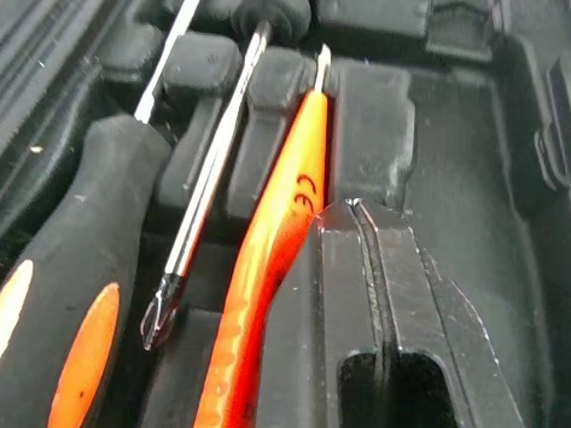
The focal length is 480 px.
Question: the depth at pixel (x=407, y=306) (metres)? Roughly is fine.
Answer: 0.06 m.

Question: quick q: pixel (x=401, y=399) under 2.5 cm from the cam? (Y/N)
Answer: N.

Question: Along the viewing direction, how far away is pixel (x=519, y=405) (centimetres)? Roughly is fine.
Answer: 9 cm.

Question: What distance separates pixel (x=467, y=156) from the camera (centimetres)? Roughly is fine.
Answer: 13 cm.

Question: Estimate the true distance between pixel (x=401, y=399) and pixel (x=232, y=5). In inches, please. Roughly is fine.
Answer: 5 in.

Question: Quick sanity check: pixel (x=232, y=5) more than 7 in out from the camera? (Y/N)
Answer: N.

